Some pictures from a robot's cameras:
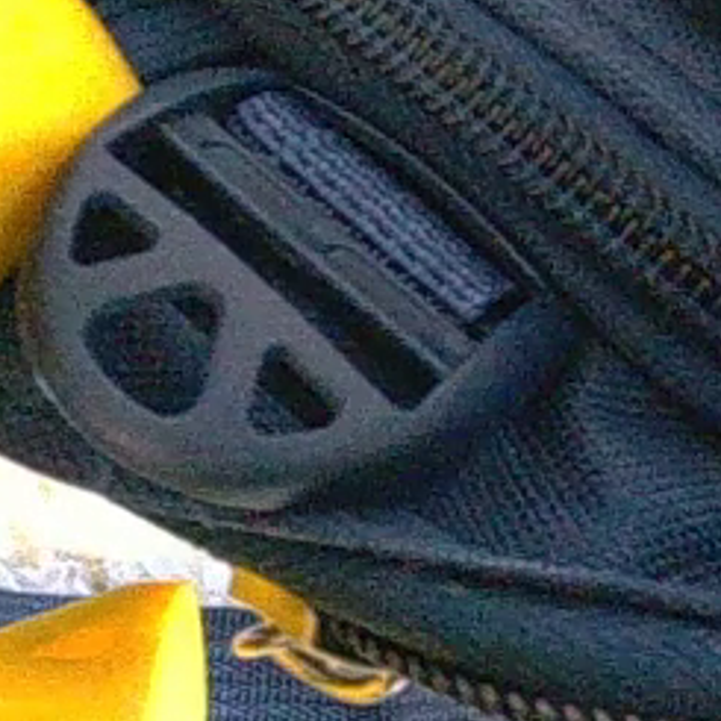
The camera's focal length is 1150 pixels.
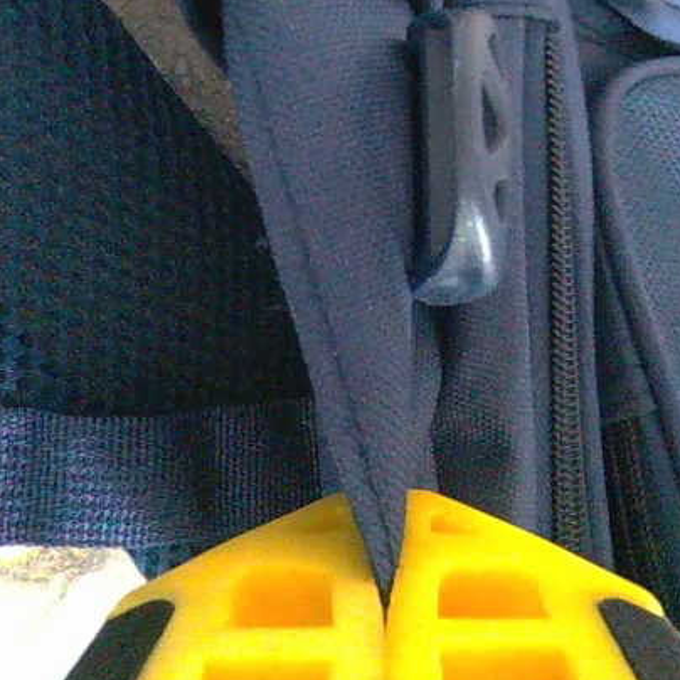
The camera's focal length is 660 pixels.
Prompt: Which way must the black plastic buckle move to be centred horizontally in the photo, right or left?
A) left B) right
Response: A

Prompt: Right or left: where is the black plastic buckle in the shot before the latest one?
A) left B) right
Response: A

